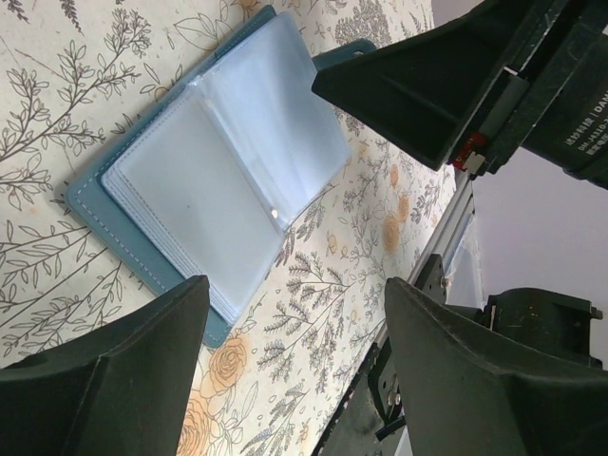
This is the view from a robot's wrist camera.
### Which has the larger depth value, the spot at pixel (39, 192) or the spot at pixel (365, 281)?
spot at pixel (365, 281)

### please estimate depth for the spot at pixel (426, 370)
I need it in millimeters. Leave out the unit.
102

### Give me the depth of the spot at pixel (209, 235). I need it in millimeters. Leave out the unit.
187

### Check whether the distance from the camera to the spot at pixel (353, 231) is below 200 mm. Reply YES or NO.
NO

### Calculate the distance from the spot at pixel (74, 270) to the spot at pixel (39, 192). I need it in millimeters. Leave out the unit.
30

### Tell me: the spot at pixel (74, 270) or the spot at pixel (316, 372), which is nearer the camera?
spot at pixel (74, 270)

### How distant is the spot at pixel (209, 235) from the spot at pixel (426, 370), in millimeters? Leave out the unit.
117

